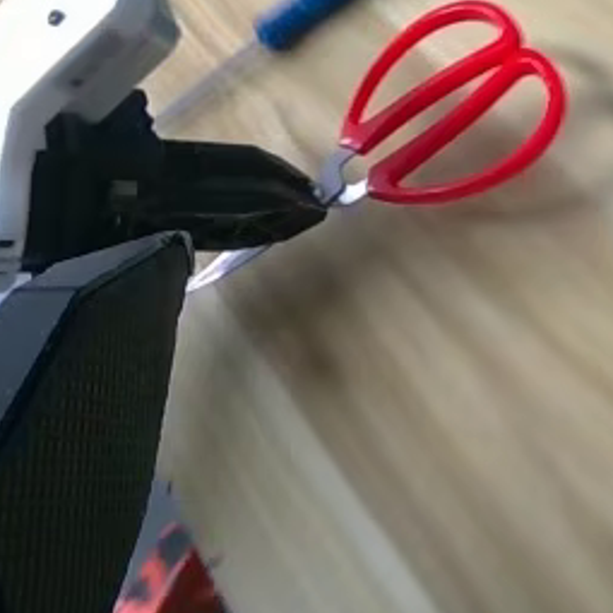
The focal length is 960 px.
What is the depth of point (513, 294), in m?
0.344
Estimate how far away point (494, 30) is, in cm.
42.2
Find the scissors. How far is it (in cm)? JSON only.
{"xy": [506, 58], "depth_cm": 37.0}
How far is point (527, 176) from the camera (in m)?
0.372
